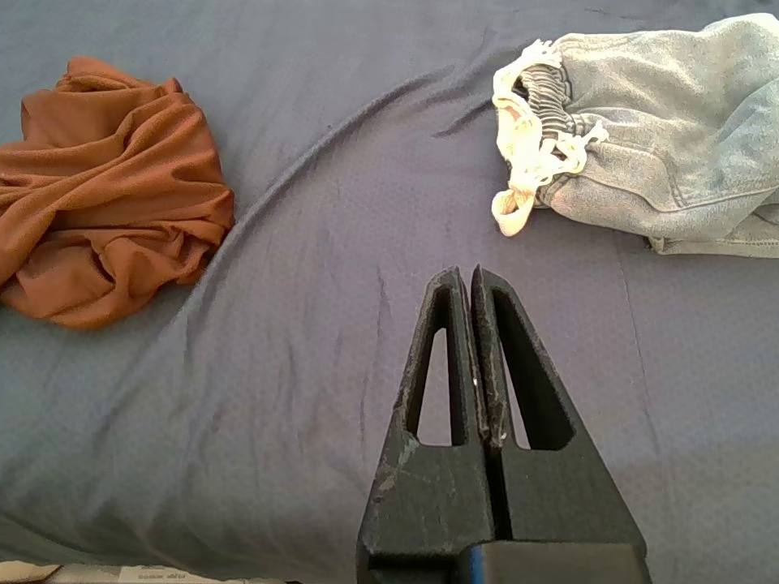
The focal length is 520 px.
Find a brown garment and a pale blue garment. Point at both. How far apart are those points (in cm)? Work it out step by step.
Brown garment: pixel (77, 190), depth ≈ 38.2 cm
Pale blue garment: pixel (698, 138), depth ≈ 35.5 cm
Offset across the image ≈ 44.8 cm
Depth offset = 38.2 - 35.5 = 2.7 cm
Straight-line distance = sqrt(offset across the image^2 + depth offset^2) = sqrt(44.8^2 + 2.7^2) = 44.9 cm
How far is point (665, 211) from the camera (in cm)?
34.3
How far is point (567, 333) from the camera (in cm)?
36.3
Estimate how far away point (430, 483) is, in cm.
7.6
